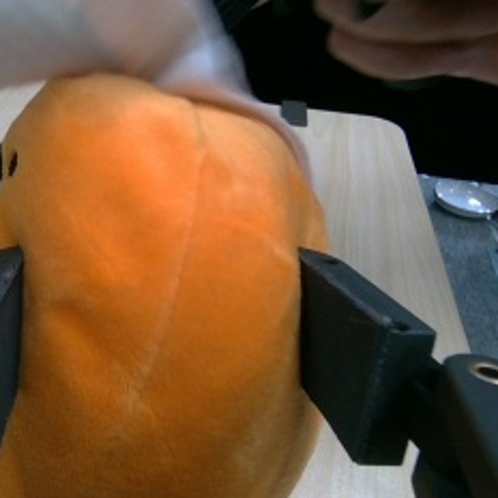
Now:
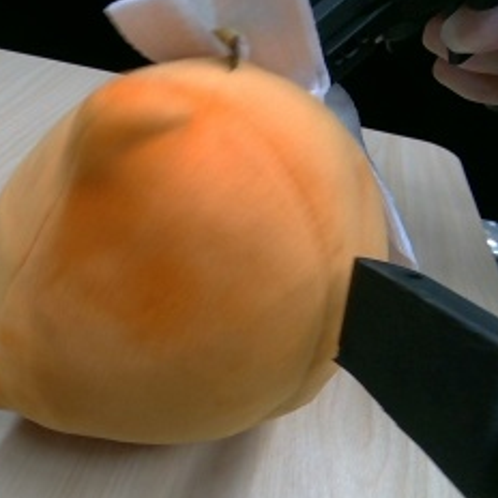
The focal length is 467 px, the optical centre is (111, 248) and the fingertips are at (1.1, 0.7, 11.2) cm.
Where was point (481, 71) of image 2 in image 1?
[385, 37]
